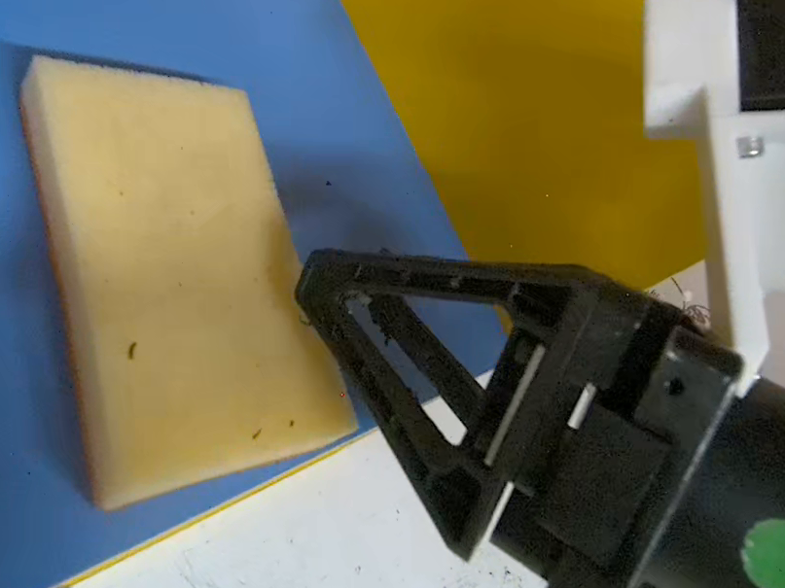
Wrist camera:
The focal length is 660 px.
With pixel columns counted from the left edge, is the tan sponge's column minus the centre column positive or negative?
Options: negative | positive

negative

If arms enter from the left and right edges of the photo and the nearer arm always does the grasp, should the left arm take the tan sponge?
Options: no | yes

yes

